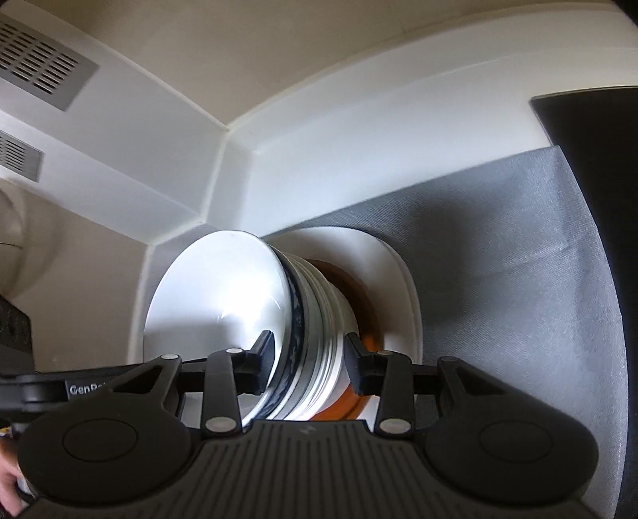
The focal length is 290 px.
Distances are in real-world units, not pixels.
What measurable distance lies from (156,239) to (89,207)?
11.4 cm

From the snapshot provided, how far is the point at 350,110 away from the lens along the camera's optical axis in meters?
0.306

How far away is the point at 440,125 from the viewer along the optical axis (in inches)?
9.16

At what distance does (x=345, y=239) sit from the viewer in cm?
22.9

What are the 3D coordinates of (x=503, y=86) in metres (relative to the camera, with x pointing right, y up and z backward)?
(0.185, 0.171, -0.200)

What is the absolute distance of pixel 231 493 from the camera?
0.038m

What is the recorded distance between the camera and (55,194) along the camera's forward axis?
0.276 meters

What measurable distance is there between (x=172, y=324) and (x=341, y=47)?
1.021ft

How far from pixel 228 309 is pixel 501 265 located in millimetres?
185

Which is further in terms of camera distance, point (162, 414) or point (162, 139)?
point (162, 139)

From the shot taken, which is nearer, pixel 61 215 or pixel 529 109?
pixel 529 109

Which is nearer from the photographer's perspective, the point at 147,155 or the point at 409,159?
the point at 409,159

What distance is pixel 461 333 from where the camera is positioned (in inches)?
6.81

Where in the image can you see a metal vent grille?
[40, 64]

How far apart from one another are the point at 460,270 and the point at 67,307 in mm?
447

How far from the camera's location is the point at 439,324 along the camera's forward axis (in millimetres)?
184

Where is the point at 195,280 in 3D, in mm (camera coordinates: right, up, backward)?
(-74, -9, -188)

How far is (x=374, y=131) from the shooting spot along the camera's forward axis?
276mm
